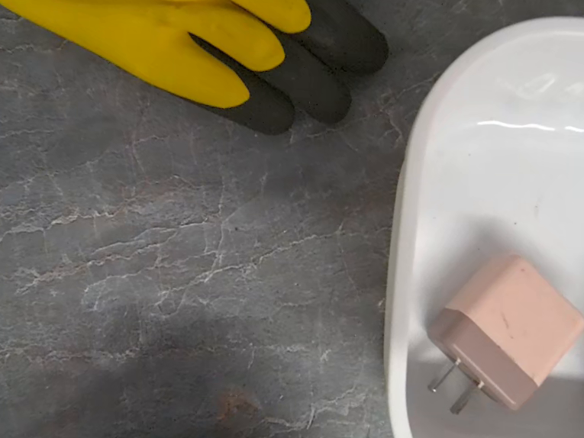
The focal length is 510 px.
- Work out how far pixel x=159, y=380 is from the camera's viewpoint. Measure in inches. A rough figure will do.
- 9 inches
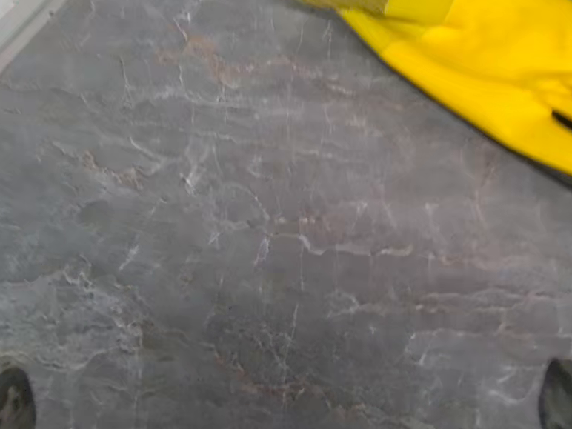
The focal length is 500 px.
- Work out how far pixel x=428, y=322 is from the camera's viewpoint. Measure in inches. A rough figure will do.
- 8 inches
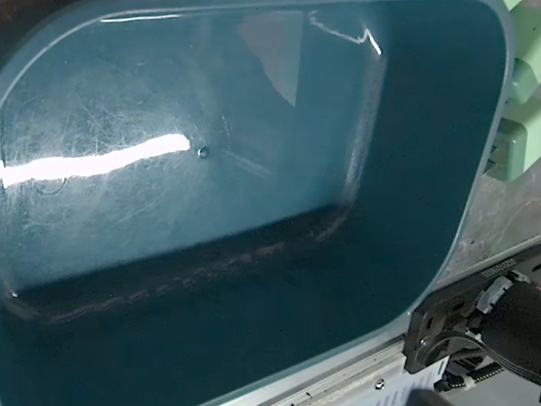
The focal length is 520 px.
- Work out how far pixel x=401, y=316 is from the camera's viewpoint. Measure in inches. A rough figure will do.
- 12 inches
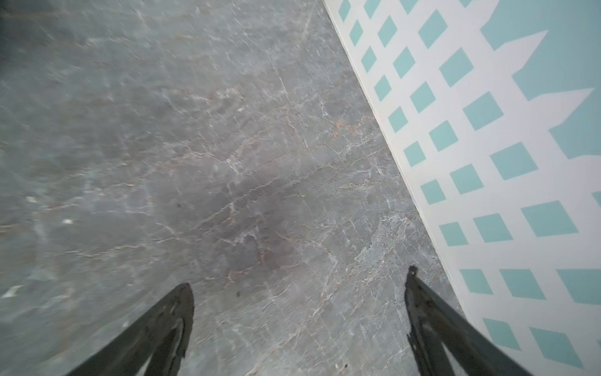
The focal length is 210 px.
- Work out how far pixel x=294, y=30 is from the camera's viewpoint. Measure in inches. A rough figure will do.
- 13 inches
